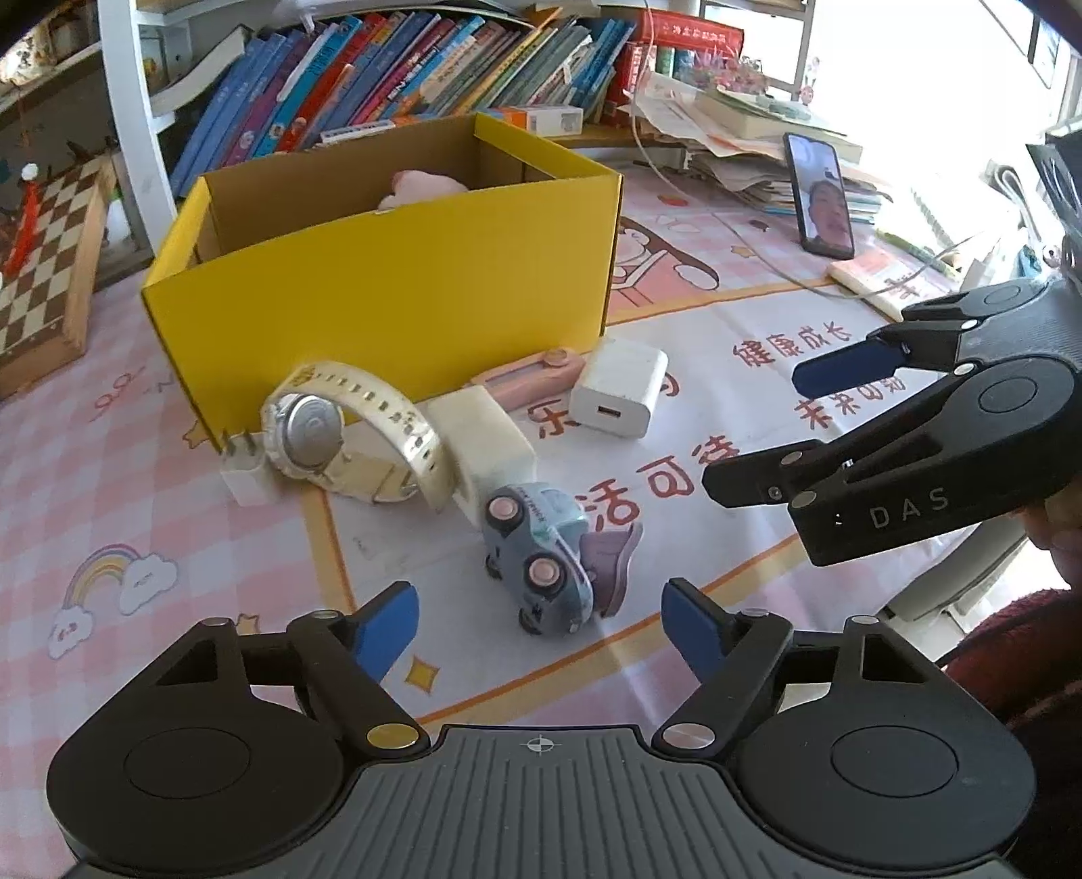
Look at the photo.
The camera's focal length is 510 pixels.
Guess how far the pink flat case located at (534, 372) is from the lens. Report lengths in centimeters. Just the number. 27.6
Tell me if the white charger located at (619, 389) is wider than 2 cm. yes
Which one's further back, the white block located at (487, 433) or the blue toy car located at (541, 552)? white block
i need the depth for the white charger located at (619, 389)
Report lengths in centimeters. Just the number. 25.2
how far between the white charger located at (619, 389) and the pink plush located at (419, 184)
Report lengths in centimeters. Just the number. 22.1
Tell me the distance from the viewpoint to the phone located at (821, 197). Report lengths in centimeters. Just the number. 45.3
